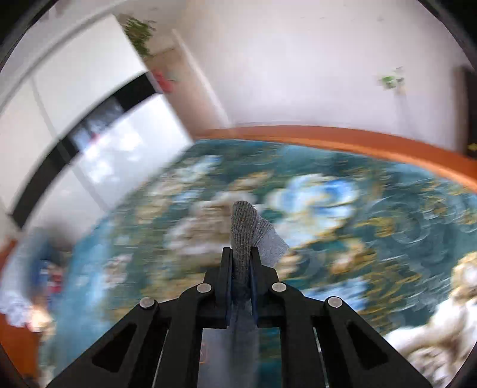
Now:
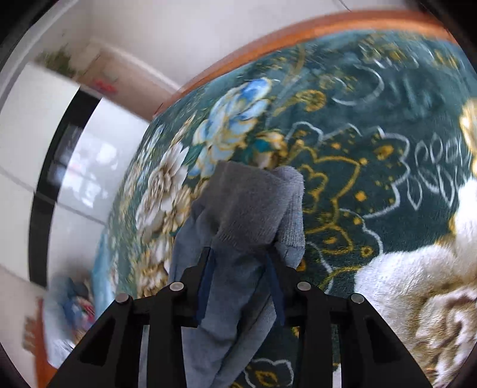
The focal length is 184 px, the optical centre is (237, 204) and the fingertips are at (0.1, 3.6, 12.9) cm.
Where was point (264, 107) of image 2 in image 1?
[350, 214]
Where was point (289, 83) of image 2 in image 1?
[371, 202]
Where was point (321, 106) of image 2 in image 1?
[388, 235]
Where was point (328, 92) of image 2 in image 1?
[395, 225]
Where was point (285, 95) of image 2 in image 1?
[367, 213]
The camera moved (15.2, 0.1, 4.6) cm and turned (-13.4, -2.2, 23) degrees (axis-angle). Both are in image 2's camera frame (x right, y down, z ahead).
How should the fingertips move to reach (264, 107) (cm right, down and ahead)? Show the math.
In image 1: (350, 214)
Lens distortion: too large to triangulate
Estimated depth ≈ 21.7 cm
Right of the camera ≈ 3.6 cm
Down from the camera ≈ -12.8 cm
From the fingertips = (right, down, depth) − fingertips = (3.6, -12.8, 21.7) − (0.1, 3.6, 12.9) = (3.5, -16.4, 8.8) cm
Would closing now pinch that exact spot? no
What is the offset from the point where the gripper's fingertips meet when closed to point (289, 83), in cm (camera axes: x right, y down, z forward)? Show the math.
In image 1: (371, 202)
Lens distortion: too large to triangulate
Estimated depth ≈ 19.8 cm
Right of the camera ≈ 7.0 cm
Down from the camera ≈ -16.2 cm
From the fingertips = (right, down, depth) − fingertips = (7.0, -16.2, 19.8) − (0.1, 3.6, 12.9) = (6.9, -19.8, 6.9) cm
Would closing now pinch that exact spot? no
